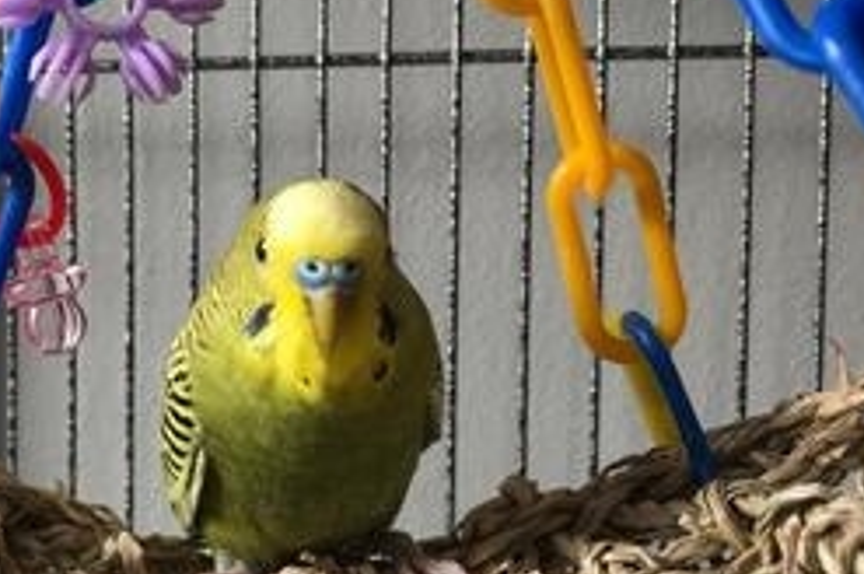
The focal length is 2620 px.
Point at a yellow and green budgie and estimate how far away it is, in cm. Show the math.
Position in the image: (299, 383)
Edges: (260, 561), (341, 183)
Size in pixels = √((341 - 260)² + (561 - 183)²) = 387 px
Physical size ≈ 8.7 cm
Distance = focal length × physical size / size in pixels = 2620 × 8.7 / 387 = 58.9 cm
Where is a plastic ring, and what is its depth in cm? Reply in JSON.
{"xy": [50, 197], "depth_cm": 61.0}
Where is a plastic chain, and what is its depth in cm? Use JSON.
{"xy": [571, 89], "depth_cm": 53.7}
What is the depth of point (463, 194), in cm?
75.9
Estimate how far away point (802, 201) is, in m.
0.748
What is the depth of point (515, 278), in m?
0.763
